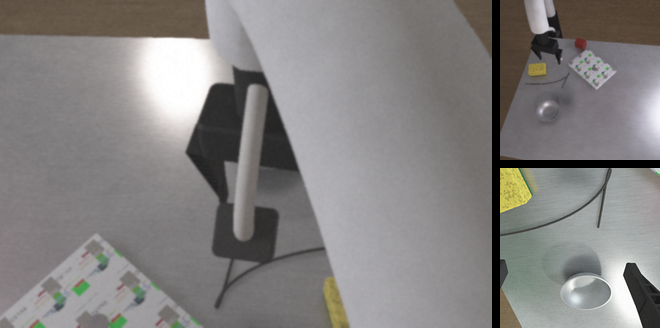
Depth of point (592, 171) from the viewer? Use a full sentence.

Seen from the camera, point (592, 171) lies at a depth of 21.1 cm.

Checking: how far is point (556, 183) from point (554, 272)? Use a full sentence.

Point (554, 272) lies at a distance from point (556, 183) of about 18.9 cm.

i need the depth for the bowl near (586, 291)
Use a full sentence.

Judging by eye, the bowl near (586, 291) is 35.8 cm from the camera.

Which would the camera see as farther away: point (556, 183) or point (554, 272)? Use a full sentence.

Of point (556, 183) and point (554, 272), the camera is farther from point (554, 272).

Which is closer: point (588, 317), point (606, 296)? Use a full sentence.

For point (588, 317) versus point (606, 296), closer to the camera is point (606, 296).

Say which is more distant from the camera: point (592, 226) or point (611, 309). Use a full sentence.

Looking at point (592, 226) and point (611, 309), the one further back is point (611, 309).

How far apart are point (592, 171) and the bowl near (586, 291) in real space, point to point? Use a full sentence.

Between point (592, 171) and the bowl near (586, 291), the distance is 25.9 cm.

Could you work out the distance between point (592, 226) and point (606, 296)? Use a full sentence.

As the crow flies, point (592, 226) to point (606, 296) is 16.6 cm.

